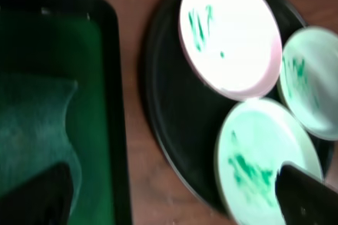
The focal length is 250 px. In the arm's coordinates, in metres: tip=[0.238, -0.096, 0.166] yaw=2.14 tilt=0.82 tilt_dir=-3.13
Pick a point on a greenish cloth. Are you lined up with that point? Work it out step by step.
Greenish cloth: pixel (28, 125)
Spot straight below the gripper: (84, 154)
Error right in the image ≈ -0.050 m
Error up in the image ≈ 0.025 m
Image right, in the arm's axes = (cos(yaw), sin(yaw)) = (cos(2.14), sin(2.14)) = (-0.539, 0.842)
Image up, in the arm's axes = (-sin(yaw), cos(yaw)) = (-0.842, -0.539)
Move = error right · image right + error up · image up = -0.050 · (-0.539, 0.842) + 0.025 · (-0.842, -0.539) = (0.006, -0.056) m
Target = tip + move = (0.238, -0.096) + (0.006, -0.056) = (0.244, -0.152) m
Length of the move = √(0.006² + (-0.056)²) = 0.056 m
Lined up (within 0.02 m)? 0.056 ≥ 0.02, so no
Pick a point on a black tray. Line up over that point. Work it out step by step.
Black tray: pixel (161, 103)
Spot straight below the gripper: (84, 154)
Error right in the image ≈ 0.084 m
Error up in the image ≈ 0.057 m
Image right, in the arm's axes = (cos(yaw), sin(yaw)) = (cos(2.14), sin(2.14)) = (-0.539, 0.842)
Image up, in the arm's axes = (-sin(yaw), cos(yaw)) = (-0.842, -0.539)
Move = error right · image right + error up · image up = 0.084 · (-0.539, 0.842) + 0.057 · (-0.842, -0.539) = (-0.093, 0.040) m
Target = tip + move = (0.238, -0.096) + (-0.093, 0.040) = (0.145, -0.056) m
Length of the move = √((-0.093)² + 0.040²) = 0.101 m
Lined up before moving (within 0.02 m)? 0.101 ≥ 0.02, so no
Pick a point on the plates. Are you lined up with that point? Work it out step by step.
Plates: pixel (230, 28)
Spot straight below the gripper: (84, 154)
Error right in the image ≈ 0.195 m
Error up in the image ≈ 0.177 m
Image right, in the arm's axes = (cos(yaw), sin(yaw)) = (cos(2.14), sin(2.14)) = (-0.539, 0.842)
Image up, in the arm's axes = (-sin(yaw), cos(yaw)) = (-0.842, -0.539)
Move = error right · image right + error up · image up = 0.195 · (-0.539, 0.842) + 0.177 · (-0.842, -0.539) = (-0.254, 0.069) m
Target = tip + move = (0.238, -0.096) + (-0.254, 0.069) = (-0.016, -0.027) m
Length of the move = √((-0.254)² + 0.069²) = 0.263 m
Lined up (within 0.02 m)? 0.263 ≥ 0.02, so no
